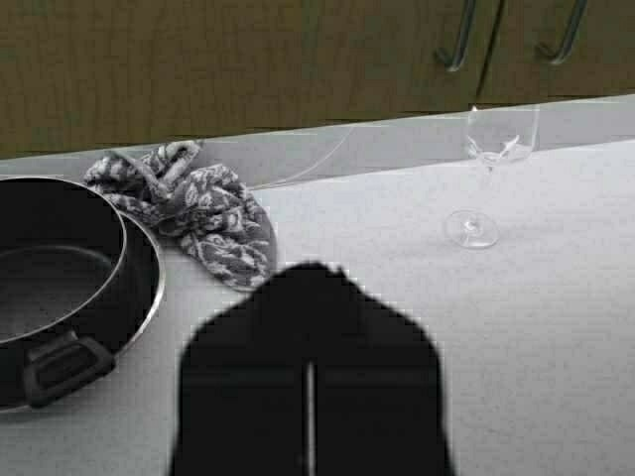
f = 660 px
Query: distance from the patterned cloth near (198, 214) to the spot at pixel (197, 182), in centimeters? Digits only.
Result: 4.4
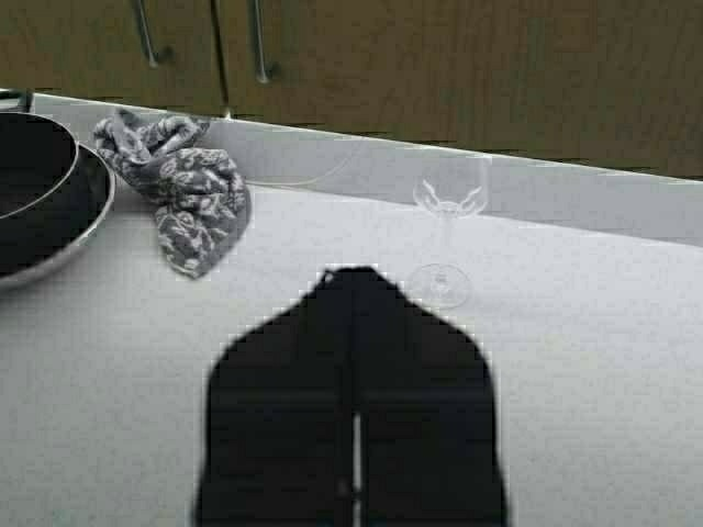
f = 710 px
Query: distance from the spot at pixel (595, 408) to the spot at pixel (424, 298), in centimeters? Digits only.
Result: 21.3
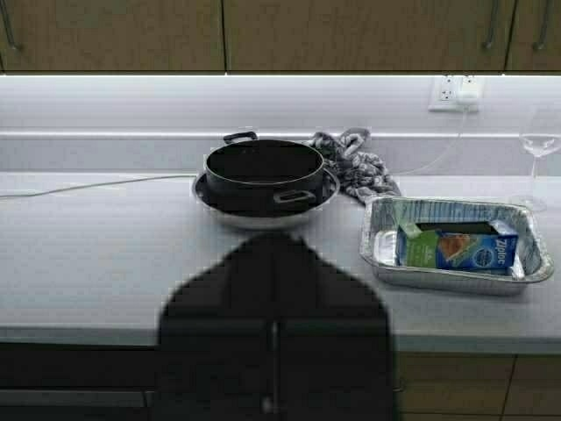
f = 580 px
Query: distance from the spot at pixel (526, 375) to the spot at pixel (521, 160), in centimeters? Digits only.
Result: 58.2
